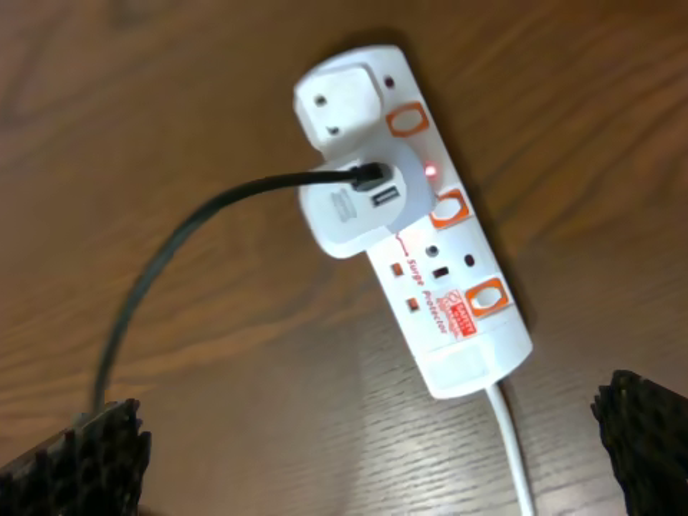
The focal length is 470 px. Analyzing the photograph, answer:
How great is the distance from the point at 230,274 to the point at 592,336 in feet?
0.78

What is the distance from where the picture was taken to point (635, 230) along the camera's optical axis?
25.4cm

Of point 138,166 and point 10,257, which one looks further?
point 10,257

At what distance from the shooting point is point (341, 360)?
316mm

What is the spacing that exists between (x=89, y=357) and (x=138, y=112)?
7.86 inches

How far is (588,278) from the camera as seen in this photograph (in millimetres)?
265

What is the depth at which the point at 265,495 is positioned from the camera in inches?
13.70

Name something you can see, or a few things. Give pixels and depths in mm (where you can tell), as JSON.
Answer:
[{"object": "power strip", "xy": [450, 310], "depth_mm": 263}, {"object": "orange switches", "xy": [449, 214], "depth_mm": 258}, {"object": "tiny red light", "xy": [432, 172]}, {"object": "white plug block", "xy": [344, 152]}]

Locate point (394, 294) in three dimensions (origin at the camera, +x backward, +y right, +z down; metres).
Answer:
(-0.272, 0.030, 0.021)

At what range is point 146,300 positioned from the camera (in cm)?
35.6

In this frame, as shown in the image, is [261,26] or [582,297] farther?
[261,26]

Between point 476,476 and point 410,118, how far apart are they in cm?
22.9

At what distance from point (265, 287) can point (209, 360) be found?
7.5 centimetres

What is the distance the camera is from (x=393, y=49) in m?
0.26

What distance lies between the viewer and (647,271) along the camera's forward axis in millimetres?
255

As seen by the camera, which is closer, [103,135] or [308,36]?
[308,36]

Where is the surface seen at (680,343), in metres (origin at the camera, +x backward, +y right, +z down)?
(-0.255, 0.188, 0.048)

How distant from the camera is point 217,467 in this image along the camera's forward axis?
1.173 feet
